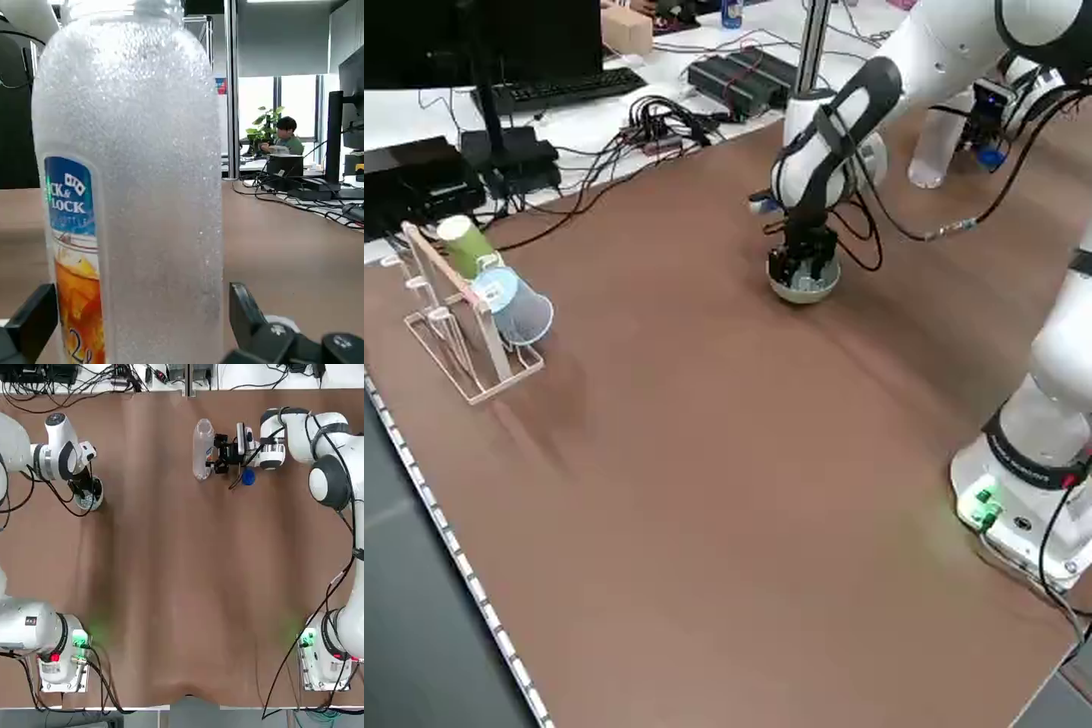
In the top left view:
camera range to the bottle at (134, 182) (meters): 0.113
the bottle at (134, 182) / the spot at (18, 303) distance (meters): 0.315
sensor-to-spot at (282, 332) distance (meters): 0.098
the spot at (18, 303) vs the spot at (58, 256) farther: spot at (18, 303)
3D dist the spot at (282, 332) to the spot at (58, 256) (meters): 0.091
